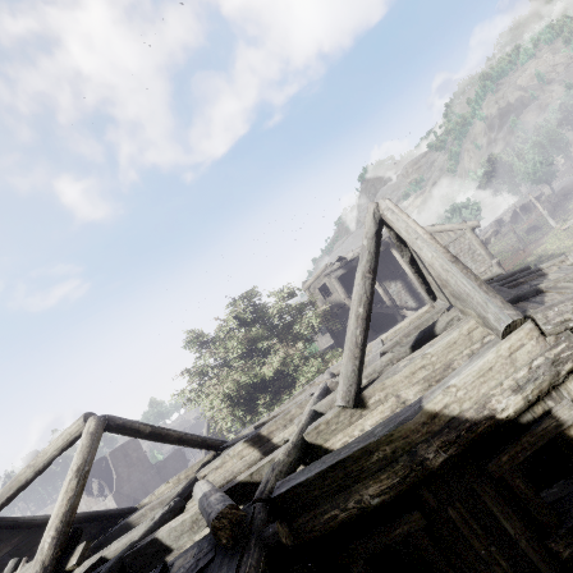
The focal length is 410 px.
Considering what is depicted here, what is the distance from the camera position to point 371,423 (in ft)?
26.0

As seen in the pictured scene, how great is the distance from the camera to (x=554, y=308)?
5012 millimetres

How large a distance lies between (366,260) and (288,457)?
4.26 m

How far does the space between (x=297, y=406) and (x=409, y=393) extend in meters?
5.33

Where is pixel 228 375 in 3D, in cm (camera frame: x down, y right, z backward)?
(459, -285, -2220)

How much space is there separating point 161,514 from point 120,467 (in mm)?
44596

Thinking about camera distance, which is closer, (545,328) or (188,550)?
(545,328)

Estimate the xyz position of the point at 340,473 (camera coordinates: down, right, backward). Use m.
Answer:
(2.54, 0.78, -5.69)

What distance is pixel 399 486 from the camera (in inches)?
212

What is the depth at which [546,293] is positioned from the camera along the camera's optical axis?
22.2 feet

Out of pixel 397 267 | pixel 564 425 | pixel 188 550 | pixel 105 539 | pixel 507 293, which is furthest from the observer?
pixel 397 267

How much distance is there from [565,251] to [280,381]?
25844 mm

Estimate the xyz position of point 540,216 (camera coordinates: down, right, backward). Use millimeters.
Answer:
(-10734, 39421, -58543)

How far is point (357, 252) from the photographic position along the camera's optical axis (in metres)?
27.0

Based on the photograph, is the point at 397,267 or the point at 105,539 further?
the point at 397,267

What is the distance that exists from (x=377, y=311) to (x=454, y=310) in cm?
1825

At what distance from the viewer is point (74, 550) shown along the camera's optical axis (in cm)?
868

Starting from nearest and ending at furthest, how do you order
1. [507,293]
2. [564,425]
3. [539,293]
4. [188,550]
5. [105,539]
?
[564,425] < [188,550] < [539,293] < [507,293] < [105,539]

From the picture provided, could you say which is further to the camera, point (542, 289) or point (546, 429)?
point (542, 289)

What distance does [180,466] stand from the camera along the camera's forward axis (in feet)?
188

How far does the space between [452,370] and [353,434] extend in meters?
2.27

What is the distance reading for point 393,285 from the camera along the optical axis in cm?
2901

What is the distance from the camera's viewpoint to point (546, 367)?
4.89 metres
